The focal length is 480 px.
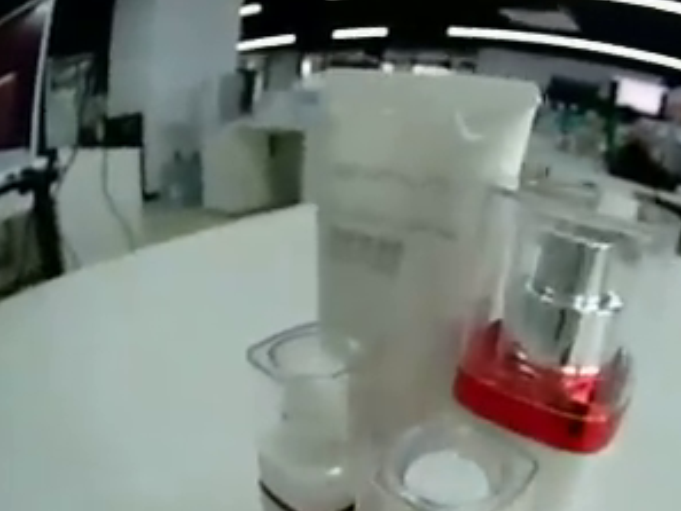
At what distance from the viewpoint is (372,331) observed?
4.71 inches

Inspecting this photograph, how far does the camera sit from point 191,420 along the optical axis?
0.904 ft

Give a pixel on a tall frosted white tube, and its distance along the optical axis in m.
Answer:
(418, 250), 0.112 m

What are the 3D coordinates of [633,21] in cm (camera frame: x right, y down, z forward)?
(238.0, -226.6, 339.9)

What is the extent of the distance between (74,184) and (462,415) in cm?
204.6

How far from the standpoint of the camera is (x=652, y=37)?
11.072ft

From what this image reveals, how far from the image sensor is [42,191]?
0.728 metres

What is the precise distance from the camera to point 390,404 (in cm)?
11.8

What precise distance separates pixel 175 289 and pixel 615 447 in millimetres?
416

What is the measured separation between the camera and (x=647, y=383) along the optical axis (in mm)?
318

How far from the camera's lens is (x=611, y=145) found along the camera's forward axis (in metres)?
2.739

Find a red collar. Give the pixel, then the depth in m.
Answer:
[556, 374], 0.088 m

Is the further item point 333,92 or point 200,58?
point 200,58

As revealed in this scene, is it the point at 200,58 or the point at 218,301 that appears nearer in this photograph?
the point at 218,301

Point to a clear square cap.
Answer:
(296, 441)

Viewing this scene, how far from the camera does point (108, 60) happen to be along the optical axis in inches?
155.96

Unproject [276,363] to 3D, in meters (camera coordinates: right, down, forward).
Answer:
(-0.016, 0.025, 0.115)

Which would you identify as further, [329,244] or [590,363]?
[329,244]

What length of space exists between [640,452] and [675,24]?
4.614 meters

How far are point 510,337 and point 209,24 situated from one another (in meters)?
4.624
